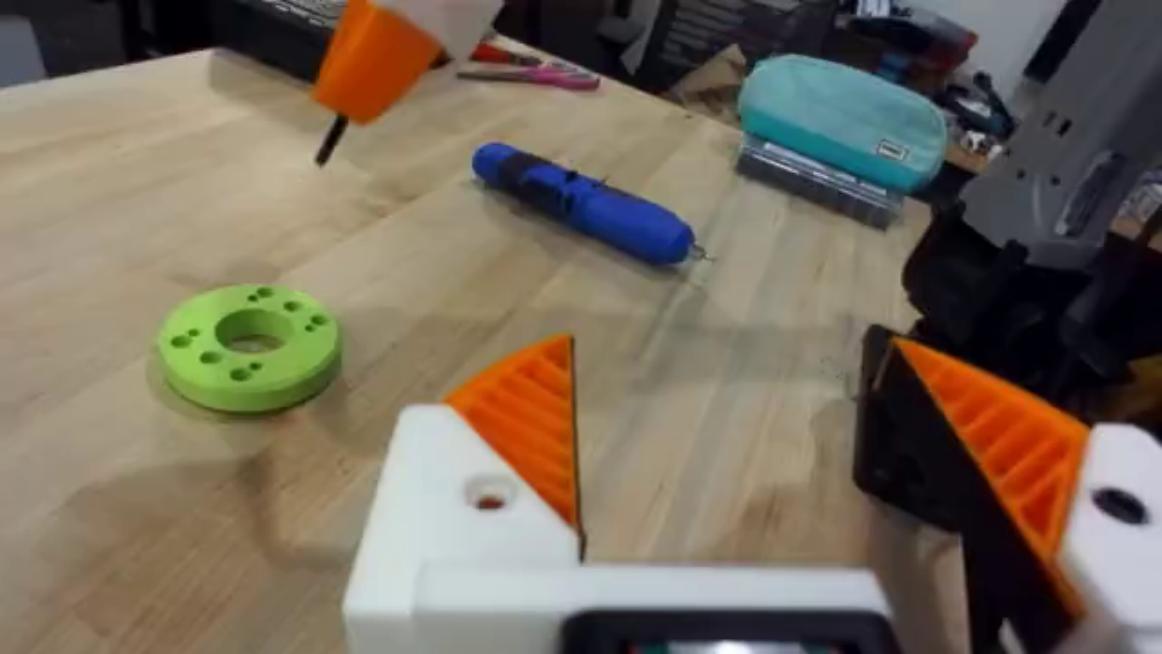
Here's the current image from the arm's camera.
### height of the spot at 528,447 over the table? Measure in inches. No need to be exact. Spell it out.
eight inches

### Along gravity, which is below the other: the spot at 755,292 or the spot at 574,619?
the spot at 755,292

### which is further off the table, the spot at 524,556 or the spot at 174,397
the spot at 524,556

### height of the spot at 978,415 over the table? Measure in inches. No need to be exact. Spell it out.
eight inches

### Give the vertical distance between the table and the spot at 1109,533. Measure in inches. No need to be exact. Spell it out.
nine inches

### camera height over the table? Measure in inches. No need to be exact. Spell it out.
eleven inches

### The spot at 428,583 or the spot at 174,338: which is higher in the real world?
the spot at 428,583

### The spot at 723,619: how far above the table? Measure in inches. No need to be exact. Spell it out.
nine inches

